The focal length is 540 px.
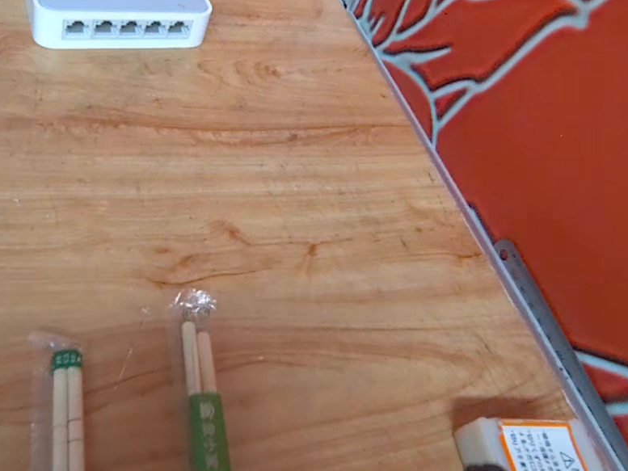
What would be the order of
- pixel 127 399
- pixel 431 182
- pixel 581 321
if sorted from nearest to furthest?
1. pixel 127 399
2. pixel 431 182
3. pixel 581 321

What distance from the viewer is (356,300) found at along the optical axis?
26.5 cm

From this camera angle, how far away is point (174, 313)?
0.220m

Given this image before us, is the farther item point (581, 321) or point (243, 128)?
point (581, 321)

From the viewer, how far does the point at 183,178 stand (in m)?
0.262

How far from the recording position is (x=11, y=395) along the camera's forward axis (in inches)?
6.99

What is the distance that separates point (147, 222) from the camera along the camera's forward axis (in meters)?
0.238

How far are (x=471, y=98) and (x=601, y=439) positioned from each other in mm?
209

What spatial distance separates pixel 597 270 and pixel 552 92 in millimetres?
100

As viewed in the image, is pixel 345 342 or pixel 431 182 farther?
pixel 431 182

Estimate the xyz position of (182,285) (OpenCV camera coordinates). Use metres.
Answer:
(-0.058, 0.020, 0.229)

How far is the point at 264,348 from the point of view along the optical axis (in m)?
0.231

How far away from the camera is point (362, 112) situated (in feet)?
1.144

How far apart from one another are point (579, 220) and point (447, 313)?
0.121 metres

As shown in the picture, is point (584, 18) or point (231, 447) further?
point (584, 18)

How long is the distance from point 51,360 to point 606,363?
29.9cm

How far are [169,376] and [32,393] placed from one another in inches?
1.97

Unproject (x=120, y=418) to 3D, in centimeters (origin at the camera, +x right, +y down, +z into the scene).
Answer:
(-7.0, 6.1, 19.0)

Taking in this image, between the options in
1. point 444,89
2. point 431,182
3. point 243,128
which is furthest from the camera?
point 444,89

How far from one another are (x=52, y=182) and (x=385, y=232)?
16.9cm

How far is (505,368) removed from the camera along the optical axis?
27.8 centimetres

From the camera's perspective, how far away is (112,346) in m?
0.202

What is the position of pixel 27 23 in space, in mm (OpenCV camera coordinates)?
(-163, -113, 277)
